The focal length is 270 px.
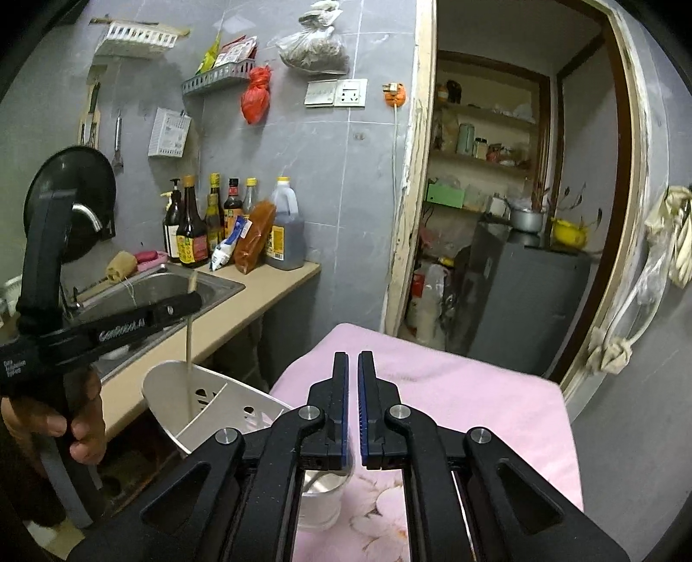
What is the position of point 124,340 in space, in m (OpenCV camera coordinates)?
(-0.117, 0.026, 0.101)

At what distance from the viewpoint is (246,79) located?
58.7cm

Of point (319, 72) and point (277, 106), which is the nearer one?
point (319, 72)

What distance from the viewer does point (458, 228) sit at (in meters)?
1.820

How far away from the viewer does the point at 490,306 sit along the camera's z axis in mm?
1012

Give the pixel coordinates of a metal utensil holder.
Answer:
[216,402]

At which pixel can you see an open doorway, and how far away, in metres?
(519, 216), 1.111 metres

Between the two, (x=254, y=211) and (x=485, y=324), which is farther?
(x=485, y=324)

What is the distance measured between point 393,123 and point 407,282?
453 millimetres

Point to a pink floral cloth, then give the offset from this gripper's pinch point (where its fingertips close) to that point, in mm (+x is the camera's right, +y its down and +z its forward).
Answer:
[454,402], offset (156, 128, 217)

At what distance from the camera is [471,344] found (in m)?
1.118

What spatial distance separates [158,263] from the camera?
26.63 inches

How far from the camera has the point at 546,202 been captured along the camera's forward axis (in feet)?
4.580

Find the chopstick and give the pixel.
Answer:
(189, 346)

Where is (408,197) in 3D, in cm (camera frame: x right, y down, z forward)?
(15.6, -24.3, 64.7)

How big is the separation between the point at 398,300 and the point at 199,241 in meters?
0.603

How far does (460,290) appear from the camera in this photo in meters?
1.558

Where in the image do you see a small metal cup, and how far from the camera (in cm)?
[322,497], 12.6 cm

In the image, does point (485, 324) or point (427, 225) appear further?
point (427, 225)

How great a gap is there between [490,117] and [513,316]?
1.476m

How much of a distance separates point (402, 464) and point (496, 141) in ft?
7.004

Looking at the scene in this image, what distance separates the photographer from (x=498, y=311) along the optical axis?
1009mm
